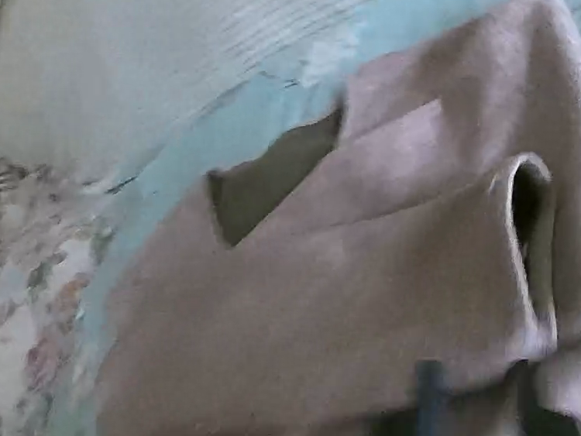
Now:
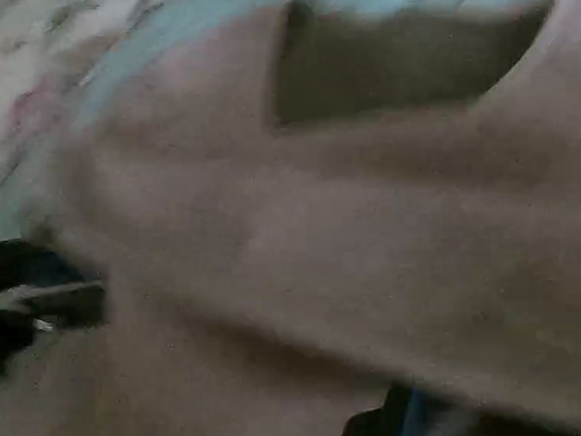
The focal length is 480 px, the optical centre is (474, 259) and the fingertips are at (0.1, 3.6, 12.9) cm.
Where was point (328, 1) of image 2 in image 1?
[227, 167]
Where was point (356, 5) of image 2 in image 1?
[246, 158]
